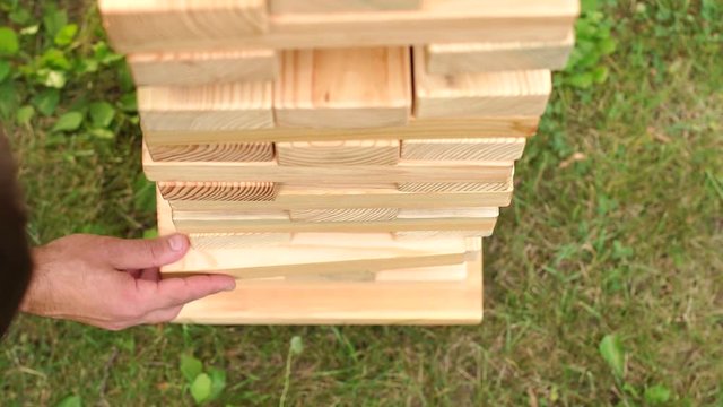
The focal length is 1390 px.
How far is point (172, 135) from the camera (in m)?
0.89
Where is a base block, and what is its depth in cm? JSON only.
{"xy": [346, 301], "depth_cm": 123.5}
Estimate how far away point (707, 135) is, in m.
1.34
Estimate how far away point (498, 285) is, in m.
1.29
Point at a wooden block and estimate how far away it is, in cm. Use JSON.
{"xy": [357, 133], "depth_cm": 89.3}
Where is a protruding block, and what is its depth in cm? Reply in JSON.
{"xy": [203, 67], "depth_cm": 81.9}
